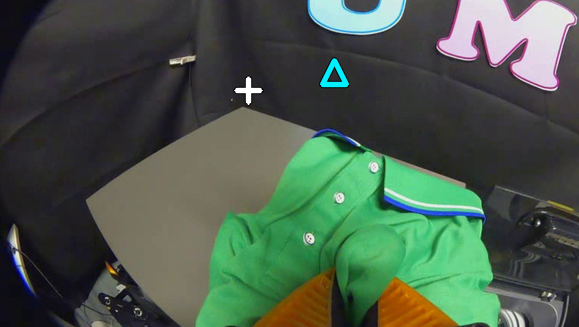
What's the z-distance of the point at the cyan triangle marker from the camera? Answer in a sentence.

Seen from the camera, the point at the cyan triangle marker lies at a depth of 29.7 inches.

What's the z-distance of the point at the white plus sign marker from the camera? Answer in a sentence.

Relative to the camera, the point at the white plus sign marker sits at a depth of 39.1 inches.

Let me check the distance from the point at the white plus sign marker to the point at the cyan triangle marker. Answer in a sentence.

From the point at the white plus sign marker to the point at the cyan triangle marker it is 15.7 inches.

